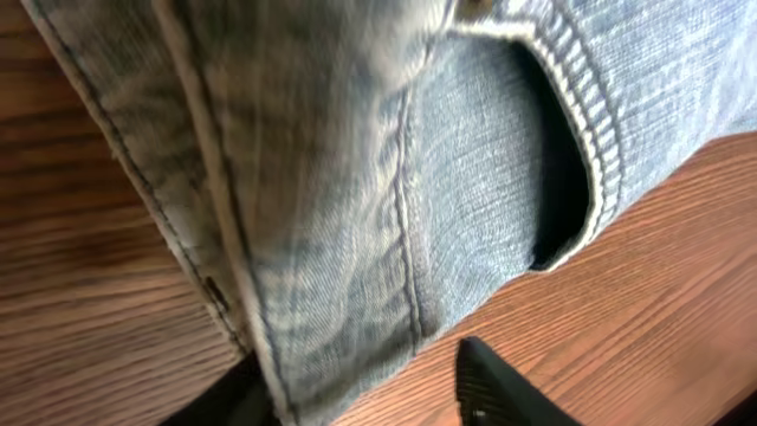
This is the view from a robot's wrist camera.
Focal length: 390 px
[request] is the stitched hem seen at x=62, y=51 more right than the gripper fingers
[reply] No.
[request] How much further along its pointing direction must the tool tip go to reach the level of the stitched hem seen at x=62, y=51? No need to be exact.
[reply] Around 2 cm.
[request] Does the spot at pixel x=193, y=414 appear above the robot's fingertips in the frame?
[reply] No.
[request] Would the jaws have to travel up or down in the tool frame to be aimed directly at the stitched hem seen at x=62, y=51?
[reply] Up.
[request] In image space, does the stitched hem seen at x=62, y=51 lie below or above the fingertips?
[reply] Above.
